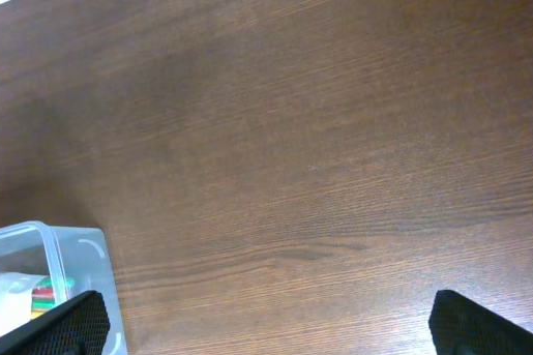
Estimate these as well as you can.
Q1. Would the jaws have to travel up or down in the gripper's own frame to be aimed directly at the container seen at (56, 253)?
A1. down

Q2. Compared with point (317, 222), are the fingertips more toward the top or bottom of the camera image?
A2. bottom

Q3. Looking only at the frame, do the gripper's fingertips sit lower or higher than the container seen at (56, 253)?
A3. lower

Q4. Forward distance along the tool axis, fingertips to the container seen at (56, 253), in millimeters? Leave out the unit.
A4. 180

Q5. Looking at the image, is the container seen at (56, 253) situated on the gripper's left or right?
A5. left

